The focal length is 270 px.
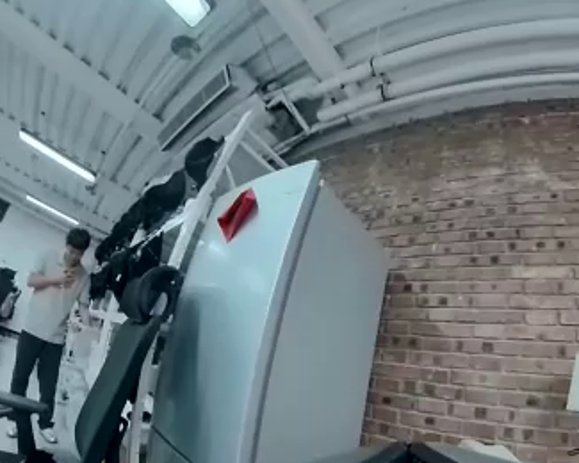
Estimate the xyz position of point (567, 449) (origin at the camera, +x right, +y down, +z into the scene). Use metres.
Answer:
(0.753, 0.599, 0.308)

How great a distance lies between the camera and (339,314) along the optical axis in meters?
0.78

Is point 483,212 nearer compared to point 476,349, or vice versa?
point 476,349

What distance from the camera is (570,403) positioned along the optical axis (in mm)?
327

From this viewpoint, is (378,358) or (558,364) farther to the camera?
(378,358)

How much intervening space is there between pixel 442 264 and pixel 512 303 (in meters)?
0.33

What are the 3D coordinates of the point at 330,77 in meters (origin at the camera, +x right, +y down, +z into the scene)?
(0.182, -0.920, 1.610)

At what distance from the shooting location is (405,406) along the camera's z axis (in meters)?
0.75

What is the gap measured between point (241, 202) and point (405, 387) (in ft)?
2.77

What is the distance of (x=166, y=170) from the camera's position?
3201mm

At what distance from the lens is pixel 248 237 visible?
31.50 inches

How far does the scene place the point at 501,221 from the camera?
871 mm

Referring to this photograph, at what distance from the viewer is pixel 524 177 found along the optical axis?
0.90m

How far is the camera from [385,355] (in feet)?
3.02

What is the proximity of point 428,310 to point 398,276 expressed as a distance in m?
0.22

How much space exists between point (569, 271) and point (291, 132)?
1980 millimetres

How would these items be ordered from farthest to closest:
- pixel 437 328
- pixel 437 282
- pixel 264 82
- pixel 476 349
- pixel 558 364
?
pixel 264 82, pixel 437 282, pixel 437 328, pixel 476 349, pixel 558 364

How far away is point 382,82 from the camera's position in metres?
1.52

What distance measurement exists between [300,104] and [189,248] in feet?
4.24

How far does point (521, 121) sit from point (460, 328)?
3.794 feet

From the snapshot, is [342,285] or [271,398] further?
[342,285]

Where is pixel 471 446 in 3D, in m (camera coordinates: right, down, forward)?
(0.436, 0.553, 0.434)

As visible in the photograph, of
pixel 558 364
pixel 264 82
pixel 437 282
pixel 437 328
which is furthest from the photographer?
pixel 264 82
